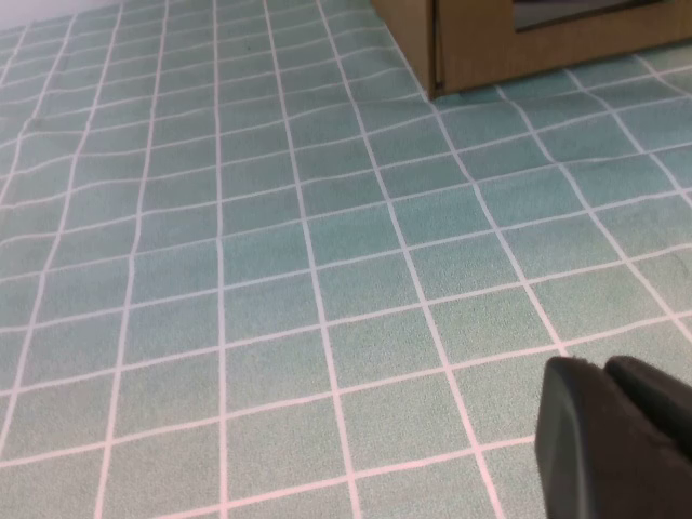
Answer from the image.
The depth at the spot at (285, 487) is 24.4 cm.
The spot at (63, 186) has a depth from the camera of 42.5 cm.
The depth of the spot at (481, 28) is 40.1 cm.
